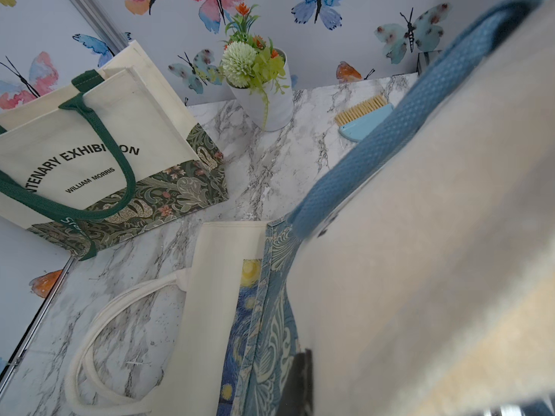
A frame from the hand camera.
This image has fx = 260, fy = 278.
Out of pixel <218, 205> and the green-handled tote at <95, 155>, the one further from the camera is pixel <218, 205>.
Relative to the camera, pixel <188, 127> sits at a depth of 47.4 centimeters.
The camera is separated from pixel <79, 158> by 42.8 centimeters.
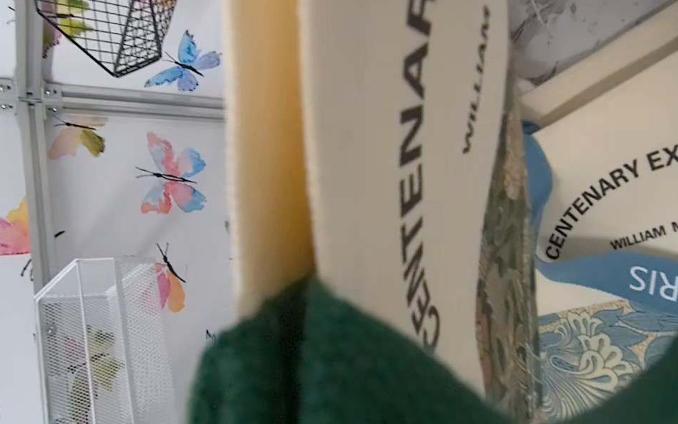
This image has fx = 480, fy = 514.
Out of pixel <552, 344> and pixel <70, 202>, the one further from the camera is pixel <70, 202>.
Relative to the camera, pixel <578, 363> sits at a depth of 41.3 centimeters.
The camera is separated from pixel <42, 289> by 62.7 centimeters.
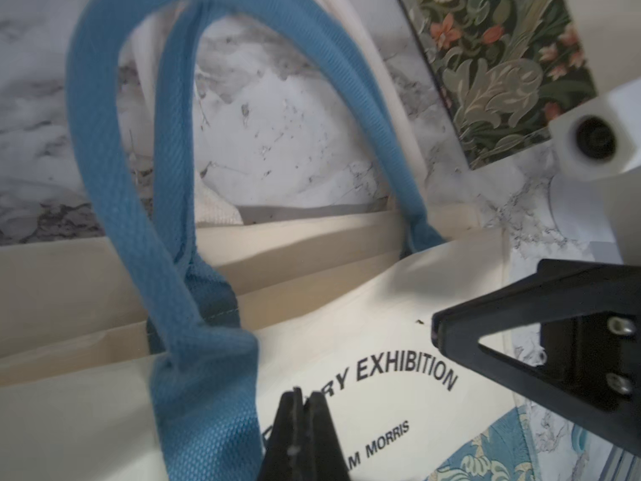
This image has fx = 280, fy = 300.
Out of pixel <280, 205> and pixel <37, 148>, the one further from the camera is pixel <280, 205>.
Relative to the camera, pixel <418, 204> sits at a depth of 20.6 centimeters.
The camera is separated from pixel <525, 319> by 12.1 centimeters.
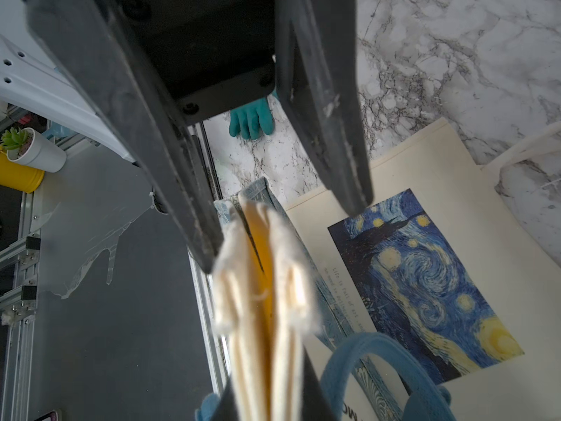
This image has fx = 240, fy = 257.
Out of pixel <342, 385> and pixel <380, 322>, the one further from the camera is pixel <380, 322>.
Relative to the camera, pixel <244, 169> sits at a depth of 48.4 centimeters.
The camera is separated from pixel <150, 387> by 40.2 centimeters.
